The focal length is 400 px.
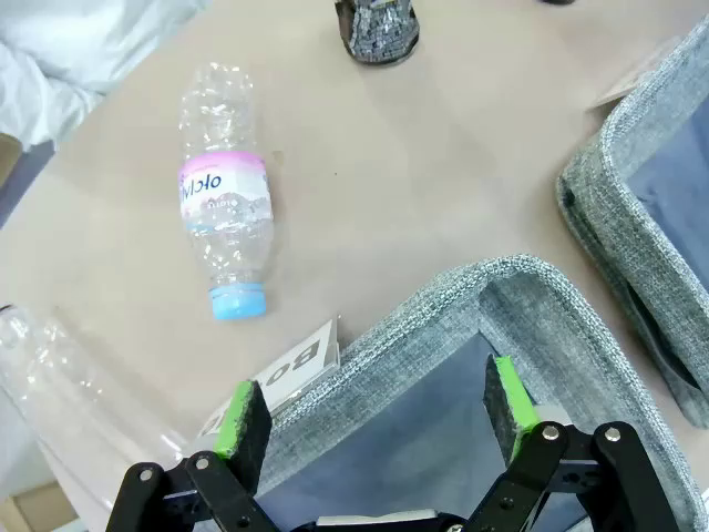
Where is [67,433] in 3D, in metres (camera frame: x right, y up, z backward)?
(-0.264, -0.148, -0.280)

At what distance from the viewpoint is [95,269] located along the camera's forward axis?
0.287 metres

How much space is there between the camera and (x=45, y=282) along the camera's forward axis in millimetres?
297

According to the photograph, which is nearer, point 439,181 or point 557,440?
point 557,440

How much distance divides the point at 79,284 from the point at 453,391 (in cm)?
30.9

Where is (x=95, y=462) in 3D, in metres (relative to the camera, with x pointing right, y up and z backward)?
(-0.227, -0.166, -0.272)

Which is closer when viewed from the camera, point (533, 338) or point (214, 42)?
point (533, 338)

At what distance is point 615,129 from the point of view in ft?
0.495

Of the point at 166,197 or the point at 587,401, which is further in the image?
the point at 166,197

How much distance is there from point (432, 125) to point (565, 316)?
0.153 meters

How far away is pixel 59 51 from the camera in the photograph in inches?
12.34

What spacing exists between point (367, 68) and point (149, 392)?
290 millimetres

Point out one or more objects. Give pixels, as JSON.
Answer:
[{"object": "clear plastic bottle", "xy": [224, 200]}]

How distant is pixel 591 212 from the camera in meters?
0.186

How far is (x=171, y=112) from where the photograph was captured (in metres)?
0.288

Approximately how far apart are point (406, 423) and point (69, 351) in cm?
28.7

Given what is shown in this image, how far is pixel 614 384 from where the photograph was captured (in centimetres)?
15.8

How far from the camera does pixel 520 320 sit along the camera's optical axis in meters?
0.207
